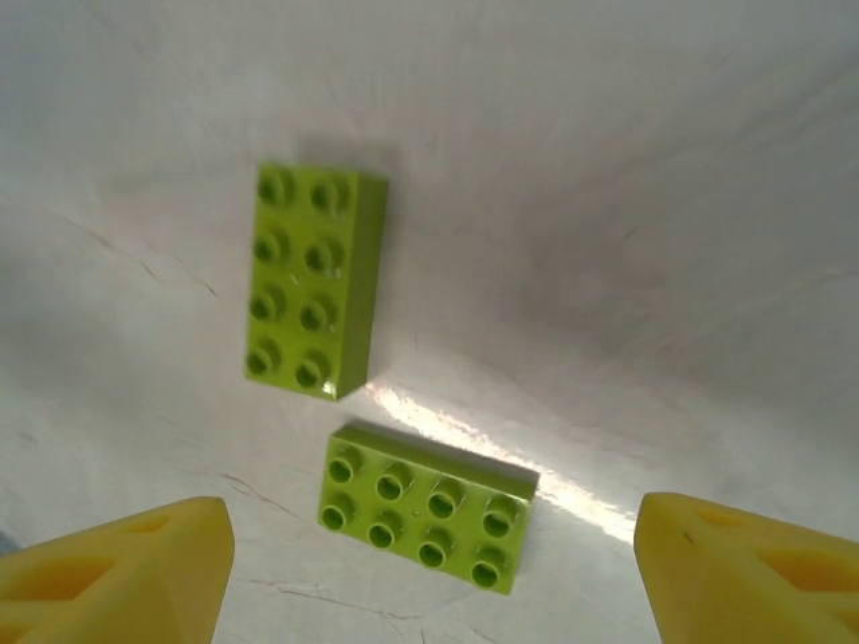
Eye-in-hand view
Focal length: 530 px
**Question:** How far must the jaws travel forward to reach the level of the lime green brick located at column 320, row 215? Answer in a sentence.
**Answer:** The lime green brick located at column 320, row 215 lies ahead of the gripper tips, along the gripper axis, by 6.7 centimeters.

**Question:** Robot, how far up or down in your own frame do you need to shift to line up with the lime green brick located at column 320, row 215? Answer in a sentence.
**Answer:** Aligning the fingers with the lime green brick located at column 320, row 215, as seen in the wrist camera, takes a vertical move of 3.7 centimeters up.

**Question:** How far must I translate sideways so my jaws align with the lime green brick located at column 320, row 215? Answer in a sentence.
**Answer:** The lateral offset of the lime green brick located at column 320, row 215 from the gripper fingertips is 2.9 centimeters left.

